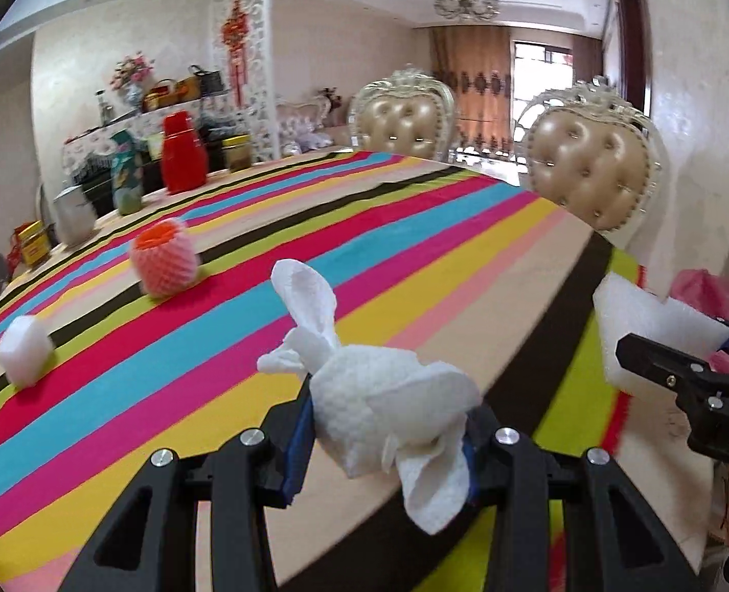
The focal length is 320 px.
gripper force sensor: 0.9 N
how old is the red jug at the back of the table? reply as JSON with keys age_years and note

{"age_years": null, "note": "can't tell age from a photo"}

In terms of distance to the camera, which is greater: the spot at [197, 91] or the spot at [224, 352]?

spot at [197, 91]

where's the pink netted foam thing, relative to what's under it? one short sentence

It's on the striped tablecloth.

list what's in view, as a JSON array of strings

["striped tablecloth", "table", "crumpled white tissue", "black gripper fingers", "pink foam net sleeve", "red jug", "tufted chairs", "curtains", "window", "white item at left edge", "white item at right"]

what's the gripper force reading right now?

0.9 N

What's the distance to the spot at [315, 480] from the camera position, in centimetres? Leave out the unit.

14.6

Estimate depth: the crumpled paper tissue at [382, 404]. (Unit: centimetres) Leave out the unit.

9.1

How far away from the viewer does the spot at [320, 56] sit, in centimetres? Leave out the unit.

307.5

